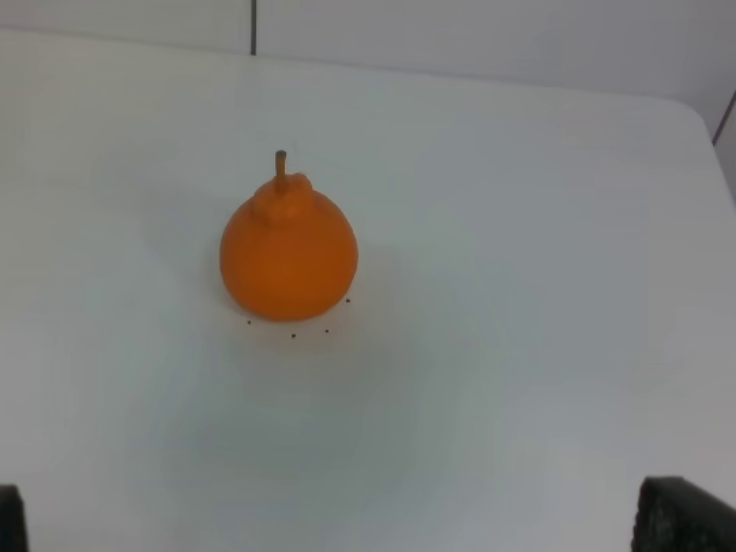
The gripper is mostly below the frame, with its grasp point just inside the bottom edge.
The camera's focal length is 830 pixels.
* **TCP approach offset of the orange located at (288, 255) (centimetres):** 30.8
